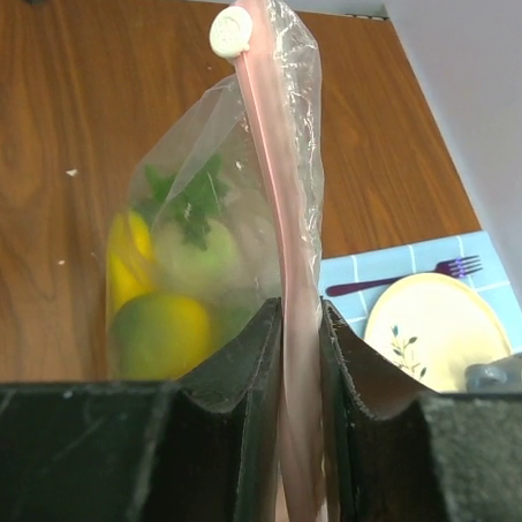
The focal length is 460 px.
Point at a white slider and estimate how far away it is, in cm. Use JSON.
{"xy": [232, 29], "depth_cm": 13.7}
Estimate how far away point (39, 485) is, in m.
0.030
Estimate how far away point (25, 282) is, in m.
0.369
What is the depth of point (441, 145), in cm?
64.0
